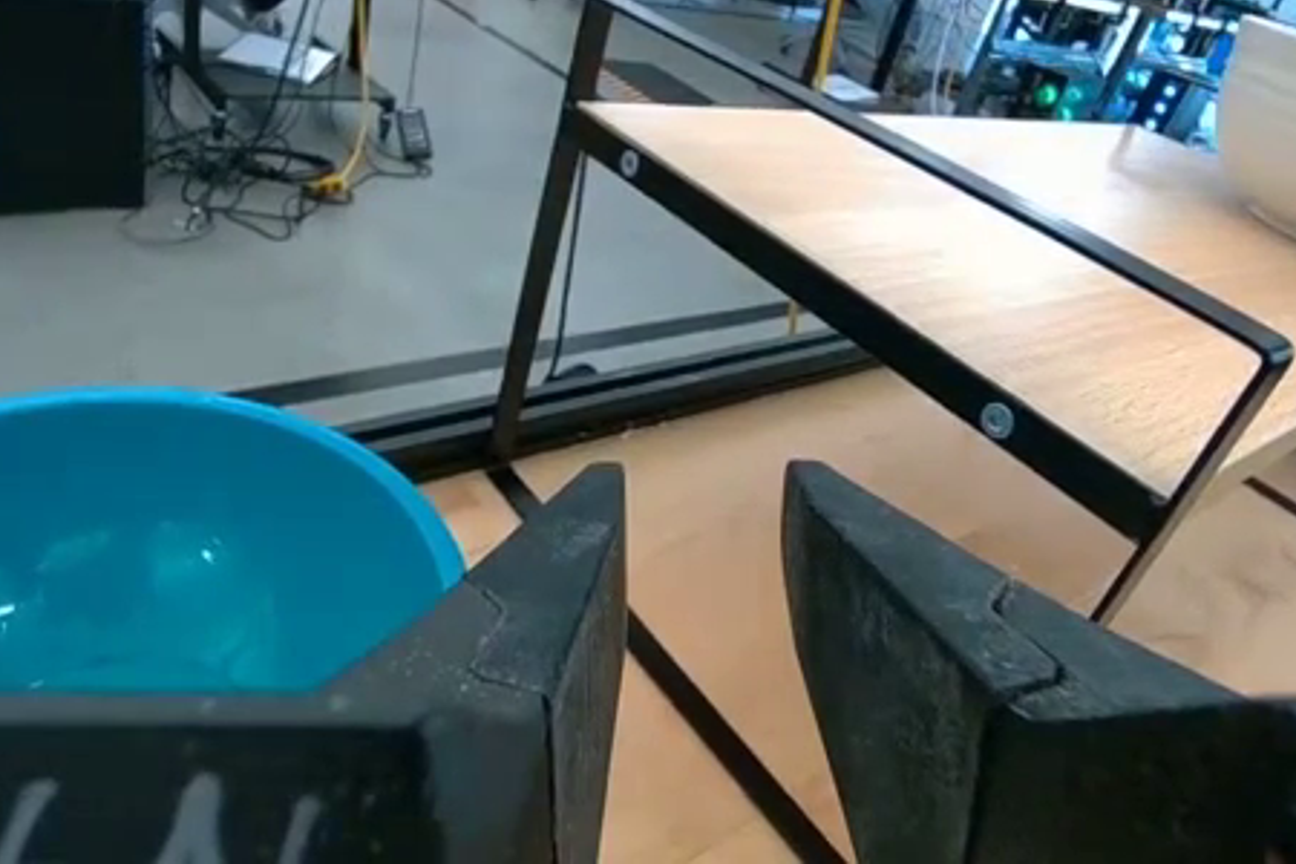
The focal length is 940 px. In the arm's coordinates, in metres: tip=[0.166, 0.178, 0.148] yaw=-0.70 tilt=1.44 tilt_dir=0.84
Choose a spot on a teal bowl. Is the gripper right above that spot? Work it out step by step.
Teal bowl: pixel (41, 545)
Going straight down, the gripper lands: below the picture
Offset right in the picture ≈ -0.138 m
Offset up in the picture ≈ 0.100 m
Picture right, in the arm's axes = (cos(yaw), sin(yaw)) = (cos(-0.70), sin(-0.70)) = (0.765, -0.644)
Picture up, in the arm's axes = (-sin(yaw), cos(yaw)) = (0.644, 0.765)
Move = offset right × picture right + offset up × picture up = -0.138 × (0.765, -0.644) + 0.100 × (0.644, 0.765) = (-0.041, 0.165) m
Goal = tip + move = (0.166, 0.178) + (-0.041, 0.165) = (0.125, 0.343) m
Length of the move = √((-0.041)² + 0.165²) = 0.170 m
Lined up (within 0.02 m)? 0.170 ≥ 0.02, so no
